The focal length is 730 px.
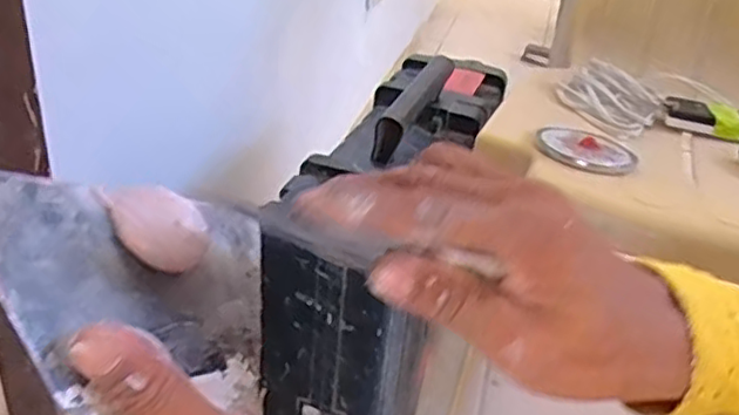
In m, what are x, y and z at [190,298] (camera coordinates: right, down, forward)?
(-0.071, 0.036, 0.292)

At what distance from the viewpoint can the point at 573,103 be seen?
0.825 meters

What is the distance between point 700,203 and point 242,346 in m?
0.481

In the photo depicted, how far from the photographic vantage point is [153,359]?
0.783ft

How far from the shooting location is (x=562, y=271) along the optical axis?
24.8cm

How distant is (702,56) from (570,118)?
27.3 centimetres

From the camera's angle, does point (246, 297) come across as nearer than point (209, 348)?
No

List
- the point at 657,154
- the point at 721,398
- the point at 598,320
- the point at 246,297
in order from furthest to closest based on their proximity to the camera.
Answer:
1. the point at 657,154
2. the point at 246,297
3. the point at 721,398
4. the point at 598,320

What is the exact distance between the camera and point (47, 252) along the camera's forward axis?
24.9 cm

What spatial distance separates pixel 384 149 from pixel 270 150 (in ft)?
4.570

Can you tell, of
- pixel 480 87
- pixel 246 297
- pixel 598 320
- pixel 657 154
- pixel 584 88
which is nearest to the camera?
pixel 598 320

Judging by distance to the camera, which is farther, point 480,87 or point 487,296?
point 480,87

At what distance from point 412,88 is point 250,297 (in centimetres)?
50.1

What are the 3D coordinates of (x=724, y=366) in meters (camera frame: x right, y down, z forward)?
(0.134, 0.060, 0.275)

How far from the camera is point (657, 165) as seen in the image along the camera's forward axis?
2.337 ft

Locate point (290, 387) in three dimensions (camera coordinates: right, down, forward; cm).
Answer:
(-7.4, 16.9, 68.6)

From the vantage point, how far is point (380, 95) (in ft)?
3.004

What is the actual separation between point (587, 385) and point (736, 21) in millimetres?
835

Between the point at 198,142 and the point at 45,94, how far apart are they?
445 mm

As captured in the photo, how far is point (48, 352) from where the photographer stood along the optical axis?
0.771 ft

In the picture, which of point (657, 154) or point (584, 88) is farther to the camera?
point (584, 88)

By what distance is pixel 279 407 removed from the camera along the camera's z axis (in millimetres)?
701

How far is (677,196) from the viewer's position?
648 mm
